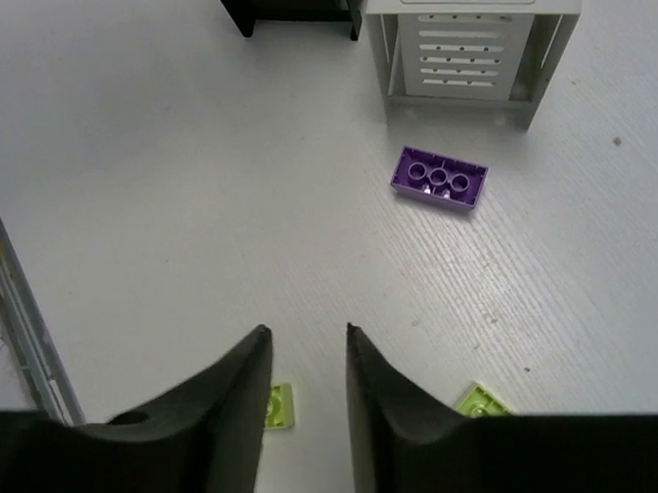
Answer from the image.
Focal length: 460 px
The gap from the gripper tips to the purple lego at (435, 179) is around 23.4 cm.
The straight-line distance between the gripper tips and the white container at (471, 52) is 22.6 cm.
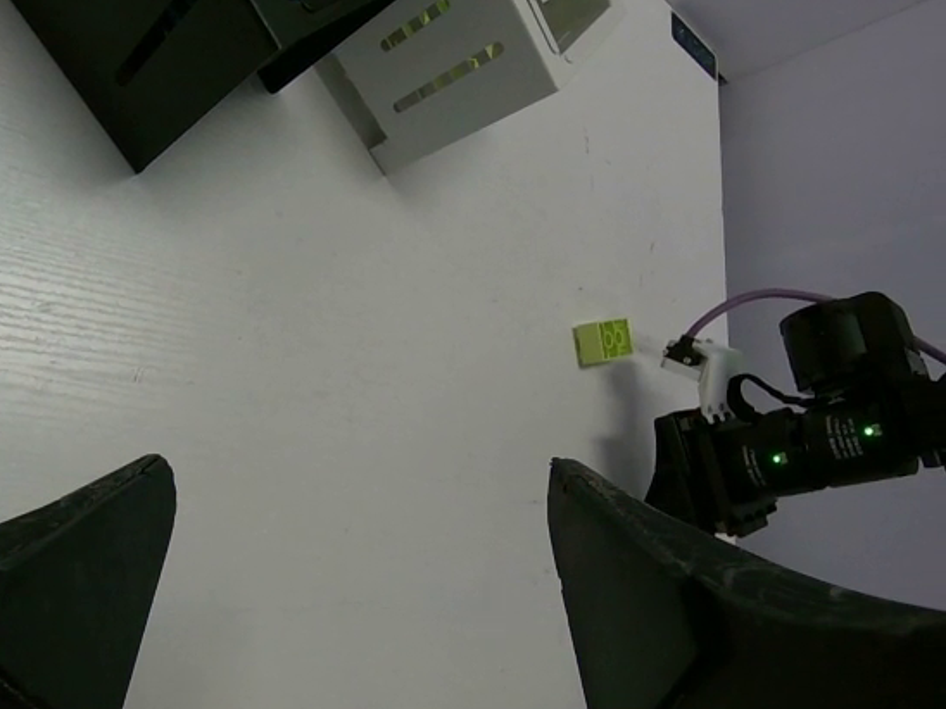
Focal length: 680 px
The gap from the gripper tips to the black container at (151, 49) is around 20.6 cm.
